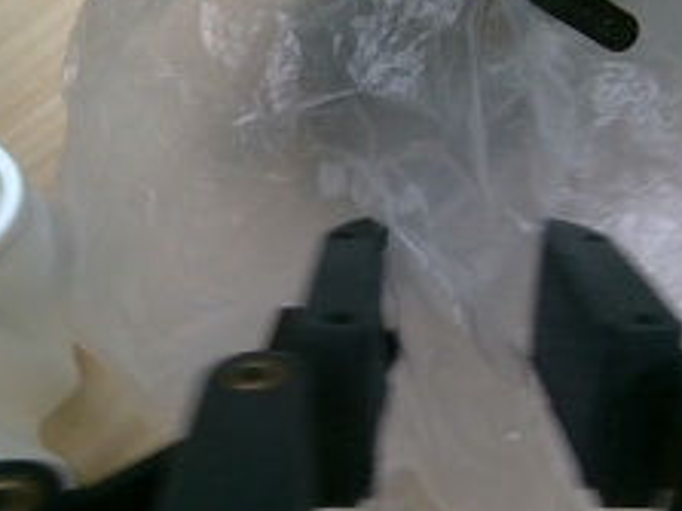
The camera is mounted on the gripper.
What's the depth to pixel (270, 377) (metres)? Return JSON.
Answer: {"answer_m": 0.073}
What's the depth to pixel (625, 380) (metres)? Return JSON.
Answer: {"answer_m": 0.074}
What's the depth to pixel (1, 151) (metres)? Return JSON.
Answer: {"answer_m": 0.105}
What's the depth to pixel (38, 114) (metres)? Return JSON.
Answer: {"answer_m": 0.202}
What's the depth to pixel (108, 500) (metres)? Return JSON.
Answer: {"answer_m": 0.065}
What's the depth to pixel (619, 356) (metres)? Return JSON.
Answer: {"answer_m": 0.075}
